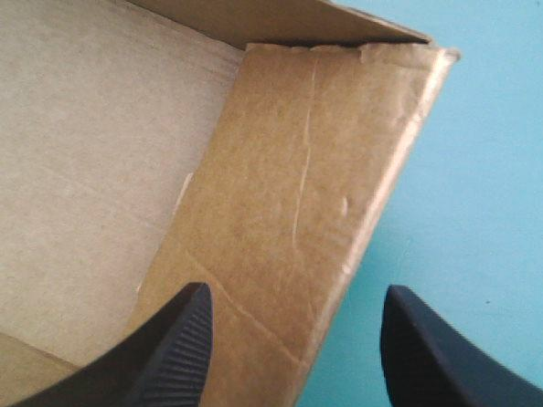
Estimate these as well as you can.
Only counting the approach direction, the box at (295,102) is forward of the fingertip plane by 50mm.
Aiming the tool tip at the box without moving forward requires 0mm left and 50mm up.
